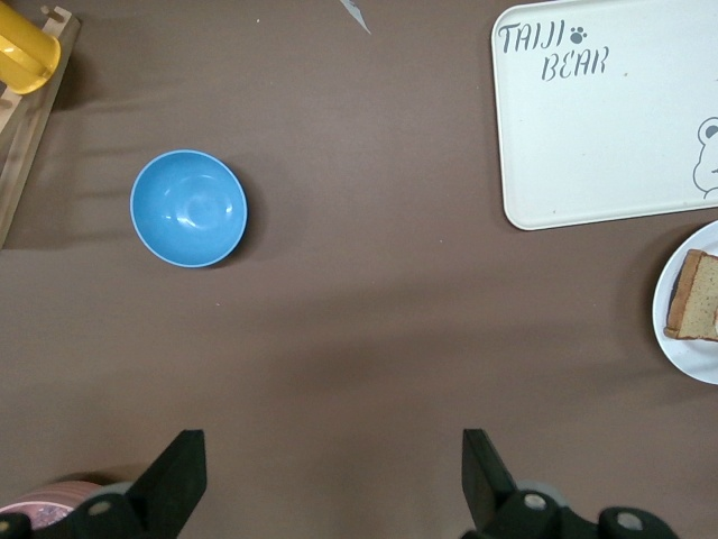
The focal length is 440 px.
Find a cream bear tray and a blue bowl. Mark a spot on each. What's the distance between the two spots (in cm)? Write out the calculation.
Cream bear tray: at (607, 83), depth: about 52.7 cm
Blue bowl: at (187, 201), depth: about 53.3 cm
Difference across the image: about 53.4 cm
Depth difference = 53.3 - 52.7 = 0.6 cm
Total distance = sqrt(difference across the image^2 + depth difference^2) = sqrt(53.4^2 + 0.6^2) = 53.4 cm
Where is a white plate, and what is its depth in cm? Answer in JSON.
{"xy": [693, 356], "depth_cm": 56.7}
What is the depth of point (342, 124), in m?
0.53
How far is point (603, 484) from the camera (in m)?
0.61
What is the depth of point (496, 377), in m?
0.59
